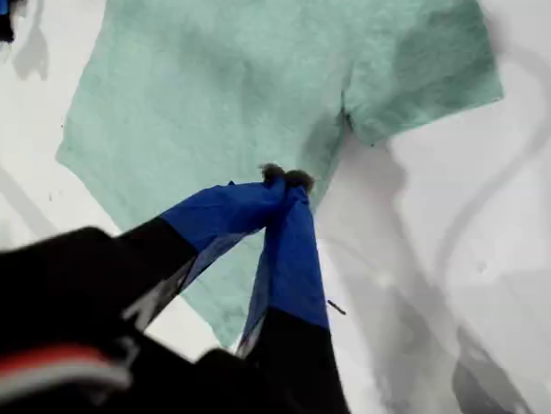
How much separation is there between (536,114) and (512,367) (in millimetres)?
149

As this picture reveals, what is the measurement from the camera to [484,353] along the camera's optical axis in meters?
0.27

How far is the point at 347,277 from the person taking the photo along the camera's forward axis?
31.0 cm

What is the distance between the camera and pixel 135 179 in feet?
1.28

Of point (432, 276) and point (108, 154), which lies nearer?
point (432, 276)

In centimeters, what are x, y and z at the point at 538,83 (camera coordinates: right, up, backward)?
(14.5, 6.8, -24.7)

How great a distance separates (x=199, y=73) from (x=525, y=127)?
22.4 cm

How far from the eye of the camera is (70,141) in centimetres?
43.4

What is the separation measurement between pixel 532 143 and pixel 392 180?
0.262 ft

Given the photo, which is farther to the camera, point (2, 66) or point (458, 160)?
point (2, 66)

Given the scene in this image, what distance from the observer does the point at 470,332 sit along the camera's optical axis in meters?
0.28

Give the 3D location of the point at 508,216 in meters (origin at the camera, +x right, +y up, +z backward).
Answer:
(0.136, -0.006, -0.260)

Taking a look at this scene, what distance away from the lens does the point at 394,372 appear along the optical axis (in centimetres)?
30.1

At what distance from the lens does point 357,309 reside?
1.013 feet

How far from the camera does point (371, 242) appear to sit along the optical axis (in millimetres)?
300

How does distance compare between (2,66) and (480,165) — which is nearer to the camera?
(480,165)

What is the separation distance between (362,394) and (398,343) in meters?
0.05

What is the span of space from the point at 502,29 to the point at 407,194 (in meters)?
0.11

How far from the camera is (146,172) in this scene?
382 mm

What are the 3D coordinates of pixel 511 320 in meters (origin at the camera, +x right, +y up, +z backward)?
(0.140, -0.067, -0.264)

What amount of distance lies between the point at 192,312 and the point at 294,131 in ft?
0.60
